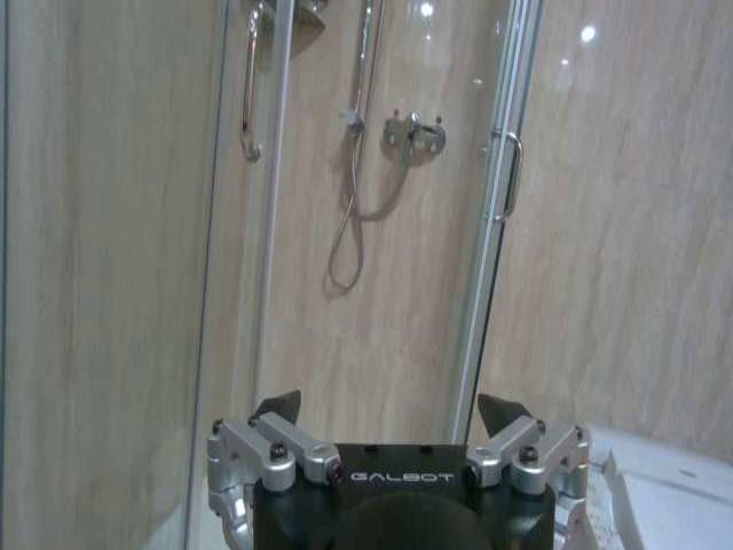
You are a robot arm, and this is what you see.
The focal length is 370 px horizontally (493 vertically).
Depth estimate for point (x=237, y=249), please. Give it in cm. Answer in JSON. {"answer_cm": 137.4}
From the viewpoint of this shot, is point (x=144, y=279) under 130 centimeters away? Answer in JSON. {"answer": true}
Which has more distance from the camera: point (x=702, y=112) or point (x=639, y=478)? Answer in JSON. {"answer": "point (x=702, y=112)"}
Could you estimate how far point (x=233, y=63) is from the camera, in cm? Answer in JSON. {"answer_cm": 74.6}
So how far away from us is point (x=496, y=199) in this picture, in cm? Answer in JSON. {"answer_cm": 89.5}
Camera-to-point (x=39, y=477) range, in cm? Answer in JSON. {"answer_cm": 72.4}
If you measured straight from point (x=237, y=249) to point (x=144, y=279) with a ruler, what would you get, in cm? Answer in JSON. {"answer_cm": 58.0}
